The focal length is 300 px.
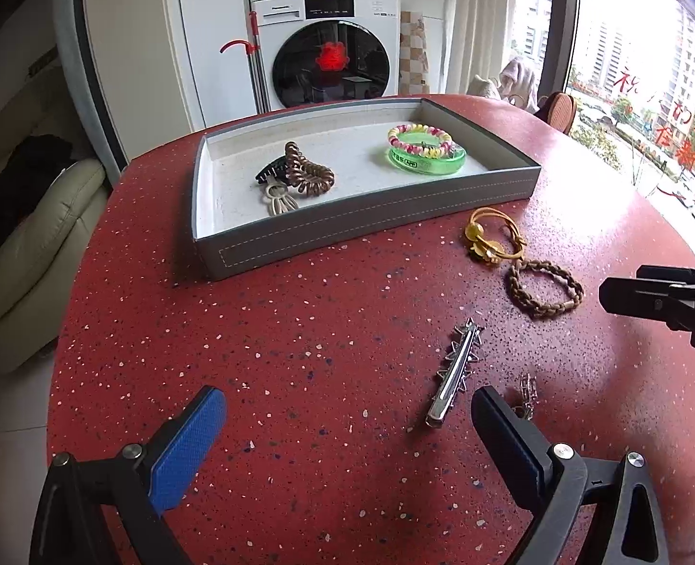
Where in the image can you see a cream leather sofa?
(24, 272)

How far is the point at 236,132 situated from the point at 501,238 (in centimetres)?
29.7

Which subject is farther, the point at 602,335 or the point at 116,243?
the point at 116,243

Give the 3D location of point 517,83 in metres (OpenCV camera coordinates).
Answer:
(0.547, -0.662, 0.686)

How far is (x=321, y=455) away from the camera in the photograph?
0.380ft

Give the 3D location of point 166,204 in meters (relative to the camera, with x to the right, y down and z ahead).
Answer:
(-0.186, -0.083, 0.259)

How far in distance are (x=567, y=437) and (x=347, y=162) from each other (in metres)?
0.283

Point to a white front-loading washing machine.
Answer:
(331,46)

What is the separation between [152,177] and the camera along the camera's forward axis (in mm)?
315

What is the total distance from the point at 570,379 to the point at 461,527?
103 millimetres

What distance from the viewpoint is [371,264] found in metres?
0.189

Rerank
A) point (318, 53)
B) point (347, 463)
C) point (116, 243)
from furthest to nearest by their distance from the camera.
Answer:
1. point (318, 53)
2. point (116, 243)
3. point (347, 463)

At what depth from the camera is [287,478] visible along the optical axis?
10.9 centimetres

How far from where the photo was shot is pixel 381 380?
13.9cm

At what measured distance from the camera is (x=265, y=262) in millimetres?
187

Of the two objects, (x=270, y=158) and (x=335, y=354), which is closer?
(x=335, y=354)

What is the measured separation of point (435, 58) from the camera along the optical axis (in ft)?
3.787

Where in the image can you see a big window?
[643,80]

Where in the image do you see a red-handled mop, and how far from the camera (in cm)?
(255, 56), 73.7 cm

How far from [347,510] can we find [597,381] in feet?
0.527

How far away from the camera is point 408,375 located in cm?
14.0
